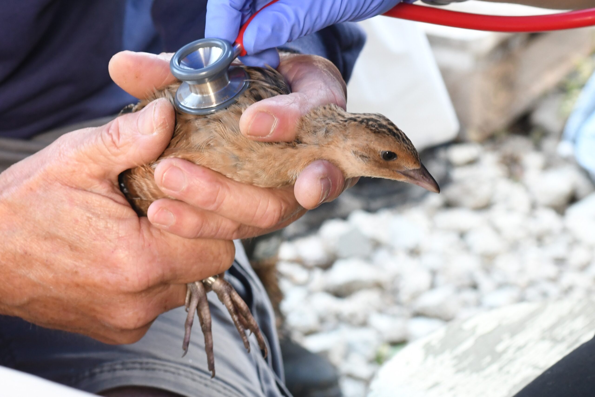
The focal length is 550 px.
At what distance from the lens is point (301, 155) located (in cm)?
174

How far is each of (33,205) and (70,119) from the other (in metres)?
0.57

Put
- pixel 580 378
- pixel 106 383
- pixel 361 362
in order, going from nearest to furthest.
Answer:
pixel 580 378 < pixel 106 383 < pixel 361 362

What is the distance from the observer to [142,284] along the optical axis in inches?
68.8

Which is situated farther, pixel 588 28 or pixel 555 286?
pixel 588 28

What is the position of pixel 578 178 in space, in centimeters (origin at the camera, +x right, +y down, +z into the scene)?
(224, -16, 441)

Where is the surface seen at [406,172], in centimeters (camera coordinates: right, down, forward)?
(37, -9, 186)

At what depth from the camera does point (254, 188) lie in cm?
172

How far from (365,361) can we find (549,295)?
1313mm

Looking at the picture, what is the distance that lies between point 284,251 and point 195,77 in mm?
2874

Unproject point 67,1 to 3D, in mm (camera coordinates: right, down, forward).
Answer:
(-849, -729, 2051)

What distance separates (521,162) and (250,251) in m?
2.54

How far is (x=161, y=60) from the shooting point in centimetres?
182

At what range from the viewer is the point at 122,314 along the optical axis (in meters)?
1.81

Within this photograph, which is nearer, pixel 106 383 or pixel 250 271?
pixel 106 383

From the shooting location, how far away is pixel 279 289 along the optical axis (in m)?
3.59

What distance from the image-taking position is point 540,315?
6.76ft

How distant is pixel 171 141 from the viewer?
171 cm

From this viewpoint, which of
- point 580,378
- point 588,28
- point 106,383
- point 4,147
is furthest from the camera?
point 588,28

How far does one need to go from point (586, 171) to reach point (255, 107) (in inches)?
143

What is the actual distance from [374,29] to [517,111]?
2.31 meters

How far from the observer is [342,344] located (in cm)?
352
